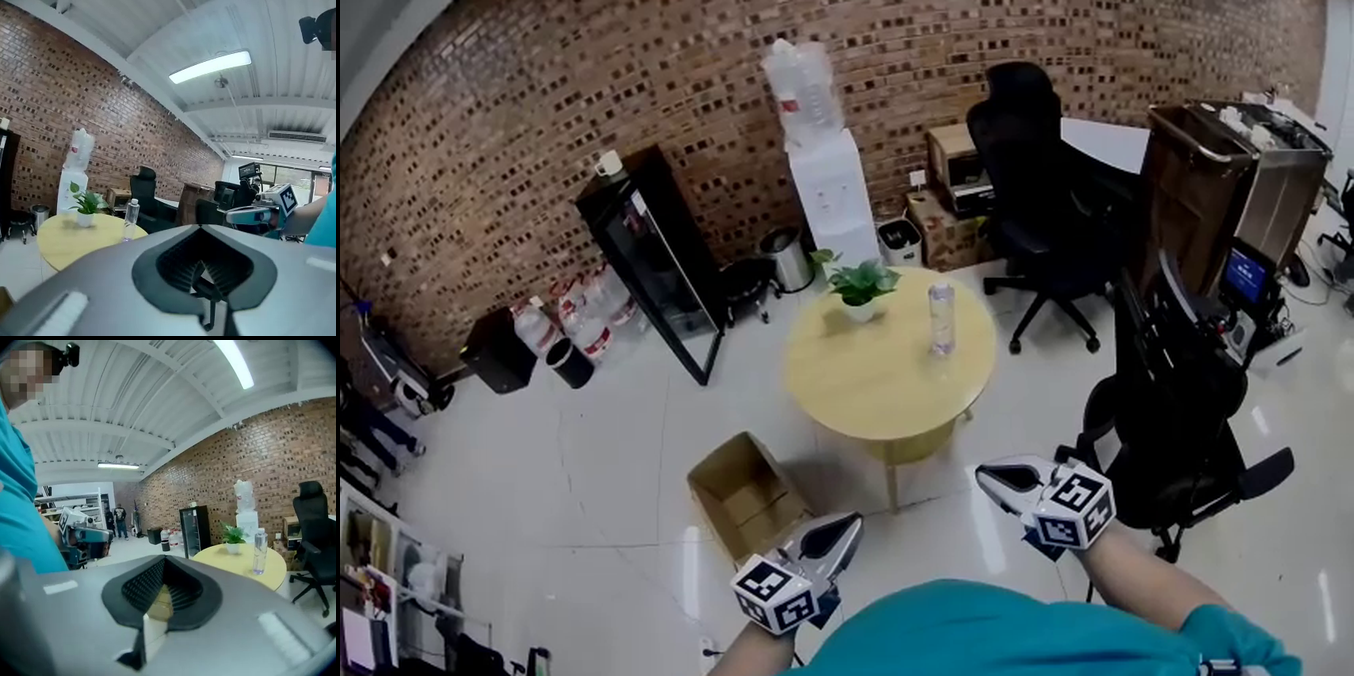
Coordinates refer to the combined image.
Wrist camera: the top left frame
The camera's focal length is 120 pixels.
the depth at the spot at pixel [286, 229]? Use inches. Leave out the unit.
6.9
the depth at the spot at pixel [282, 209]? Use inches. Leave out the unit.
7.1
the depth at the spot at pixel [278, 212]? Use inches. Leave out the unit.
7.1
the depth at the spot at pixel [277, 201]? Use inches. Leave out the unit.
7.6
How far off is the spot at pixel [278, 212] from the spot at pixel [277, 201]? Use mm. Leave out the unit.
26
